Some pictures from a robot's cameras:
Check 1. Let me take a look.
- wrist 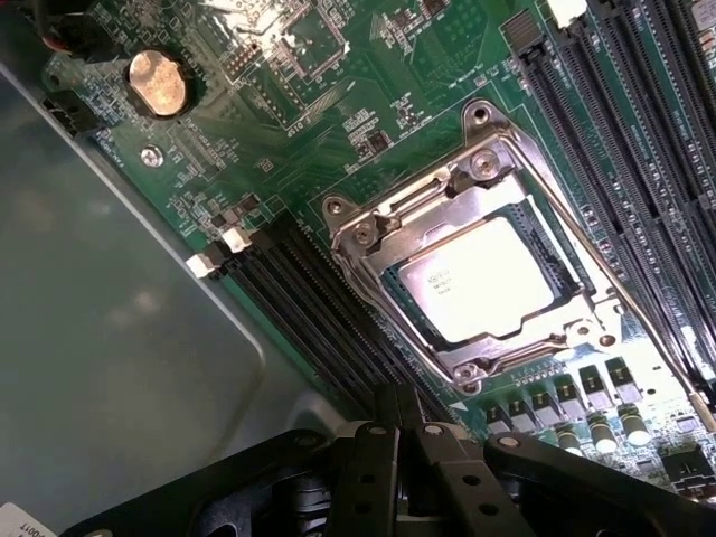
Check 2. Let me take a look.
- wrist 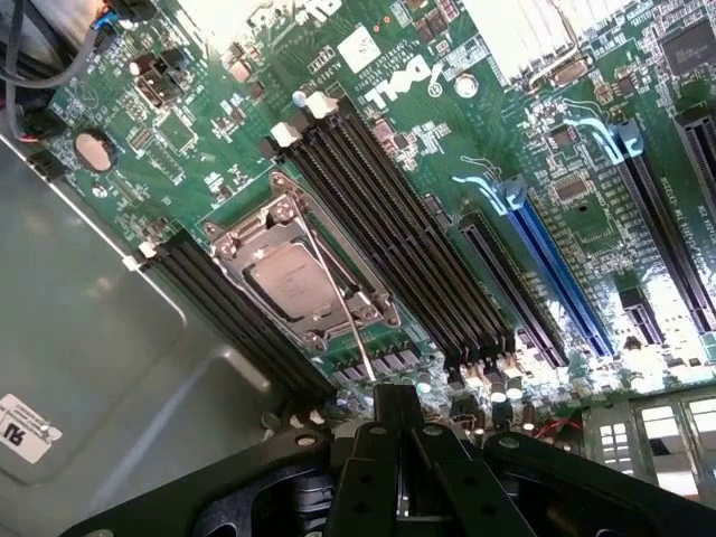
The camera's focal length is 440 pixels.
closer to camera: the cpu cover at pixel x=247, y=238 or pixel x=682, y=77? pixel x=682, y=77
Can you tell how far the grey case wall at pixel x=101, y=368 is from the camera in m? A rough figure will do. 0.23
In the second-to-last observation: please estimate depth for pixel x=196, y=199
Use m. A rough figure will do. 0.16
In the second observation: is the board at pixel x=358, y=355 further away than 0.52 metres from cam no
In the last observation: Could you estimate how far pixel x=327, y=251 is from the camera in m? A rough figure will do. 0.21
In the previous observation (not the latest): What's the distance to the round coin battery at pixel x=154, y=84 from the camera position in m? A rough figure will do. 0.14
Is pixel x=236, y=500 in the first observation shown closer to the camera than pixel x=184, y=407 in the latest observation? yes
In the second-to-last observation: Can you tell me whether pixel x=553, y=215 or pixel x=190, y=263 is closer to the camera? pixel x=553, y=215
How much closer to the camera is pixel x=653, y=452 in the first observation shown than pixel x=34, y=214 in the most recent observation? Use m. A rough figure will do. 0.05
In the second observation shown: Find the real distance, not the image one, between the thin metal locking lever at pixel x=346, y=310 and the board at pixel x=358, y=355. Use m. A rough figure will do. 0.04
